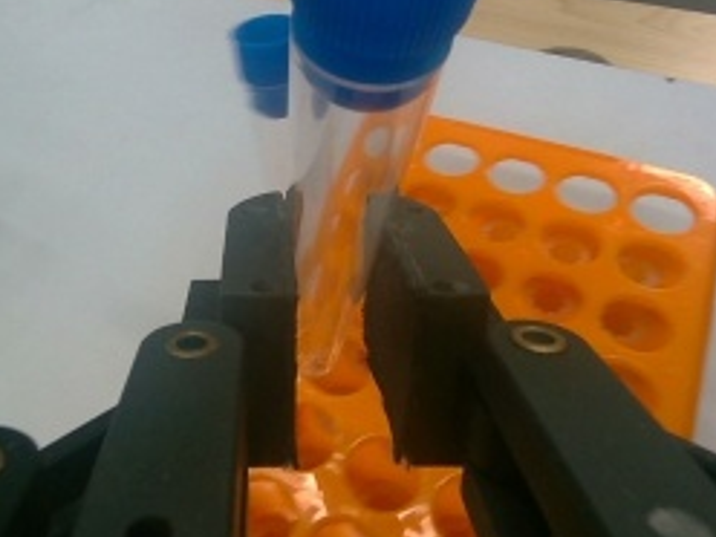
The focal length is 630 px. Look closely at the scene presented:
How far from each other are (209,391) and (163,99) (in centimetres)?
30.2

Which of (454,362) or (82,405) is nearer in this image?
(454,362)

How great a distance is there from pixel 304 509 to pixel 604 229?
0.404 ft

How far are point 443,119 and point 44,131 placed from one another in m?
0.216

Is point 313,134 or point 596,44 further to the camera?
point 596,44

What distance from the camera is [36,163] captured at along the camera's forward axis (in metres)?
0.303

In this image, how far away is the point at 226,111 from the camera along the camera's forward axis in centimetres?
32.3

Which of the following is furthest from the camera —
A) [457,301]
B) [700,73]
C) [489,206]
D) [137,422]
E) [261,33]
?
[700,73]

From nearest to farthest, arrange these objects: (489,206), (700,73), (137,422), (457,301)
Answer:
(137,422) → (457,301) → (489,206) → (700,73)

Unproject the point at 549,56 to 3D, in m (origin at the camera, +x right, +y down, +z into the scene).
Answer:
(0.099, -0.111, 0.340)

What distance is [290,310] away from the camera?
0.255ft

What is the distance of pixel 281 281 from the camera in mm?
80

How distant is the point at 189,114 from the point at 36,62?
4.79 inches

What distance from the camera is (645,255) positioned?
0.648 ft

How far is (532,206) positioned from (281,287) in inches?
5.77

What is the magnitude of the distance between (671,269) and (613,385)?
0.138 meters

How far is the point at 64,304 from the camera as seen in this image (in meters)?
0.248

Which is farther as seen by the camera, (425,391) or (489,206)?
(489,206)

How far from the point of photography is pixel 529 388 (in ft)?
0.225

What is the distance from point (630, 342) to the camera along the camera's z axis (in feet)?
0.586

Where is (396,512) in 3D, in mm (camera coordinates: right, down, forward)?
(9, 57, 149)

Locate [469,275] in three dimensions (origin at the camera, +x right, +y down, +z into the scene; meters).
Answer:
(0.014, 0.001, 0.083)

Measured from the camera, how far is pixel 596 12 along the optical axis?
402 mm
